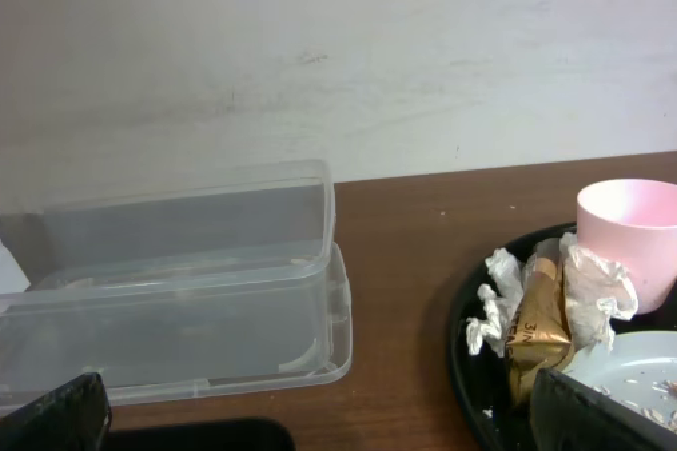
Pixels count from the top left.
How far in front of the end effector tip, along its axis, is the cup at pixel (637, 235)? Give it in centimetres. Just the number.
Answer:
19.1
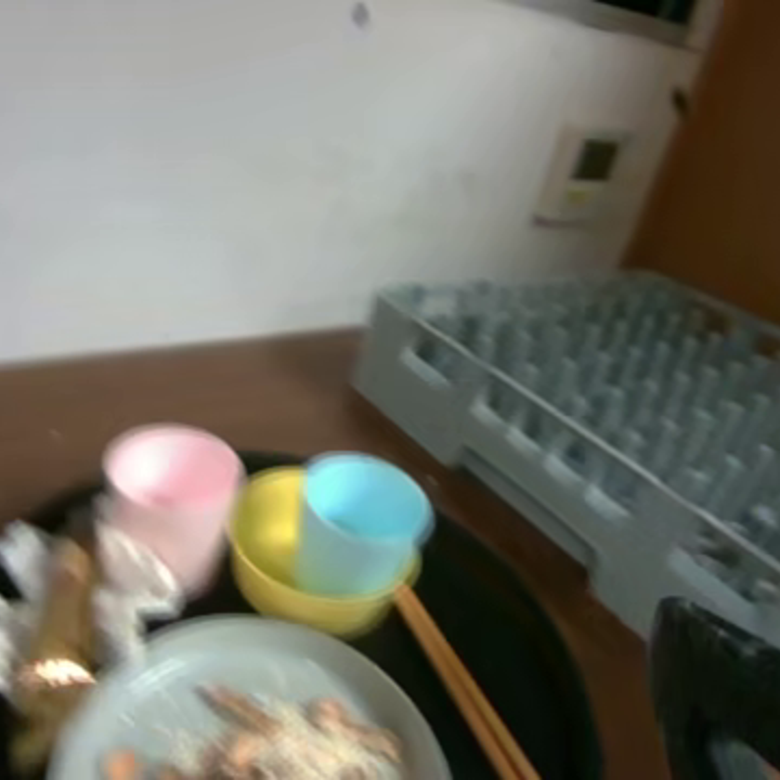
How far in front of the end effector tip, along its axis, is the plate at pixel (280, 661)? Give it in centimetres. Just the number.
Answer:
22.8
